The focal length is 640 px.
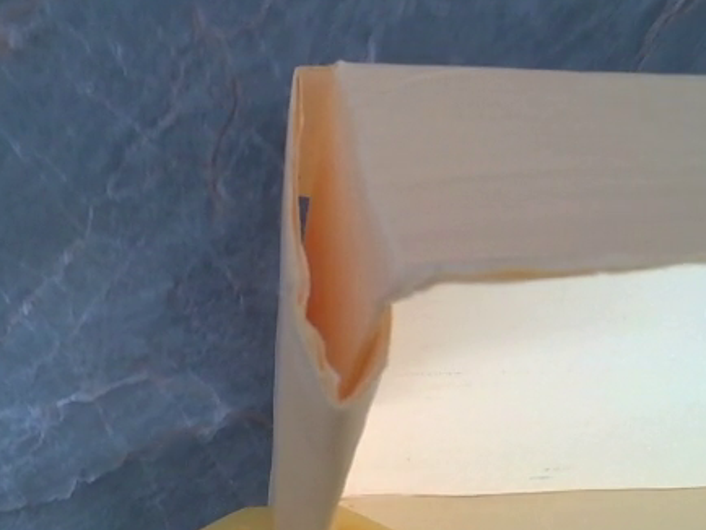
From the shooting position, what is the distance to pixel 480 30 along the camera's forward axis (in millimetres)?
148

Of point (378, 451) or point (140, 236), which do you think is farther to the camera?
point (140, 236)

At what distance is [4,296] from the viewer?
14.5cm

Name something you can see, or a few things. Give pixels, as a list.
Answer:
- box [586, 158]

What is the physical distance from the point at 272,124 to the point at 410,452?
0.078 meters

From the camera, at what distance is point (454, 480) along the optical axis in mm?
136

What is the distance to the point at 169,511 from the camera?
0.521ft

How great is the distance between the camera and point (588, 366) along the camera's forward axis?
11.9cm

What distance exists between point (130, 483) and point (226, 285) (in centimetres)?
5.8

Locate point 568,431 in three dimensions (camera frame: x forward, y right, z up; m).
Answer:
(0.131, 0.043, -0.034)

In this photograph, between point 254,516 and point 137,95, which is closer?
point 254,516

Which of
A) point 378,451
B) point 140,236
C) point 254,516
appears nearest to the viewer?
point 254,516

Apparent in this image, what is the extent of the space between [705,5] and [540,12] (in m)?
0.036

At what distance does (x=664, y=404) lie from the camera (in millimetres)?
130

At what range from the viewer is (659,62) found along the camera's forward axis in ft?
0.506

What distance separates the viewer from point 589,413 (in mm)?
128

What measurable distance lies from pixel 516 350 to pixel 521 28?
76mm

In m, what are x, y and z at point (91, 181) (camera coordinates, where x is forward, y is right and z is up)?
(0.143, -0.060, 0.019)
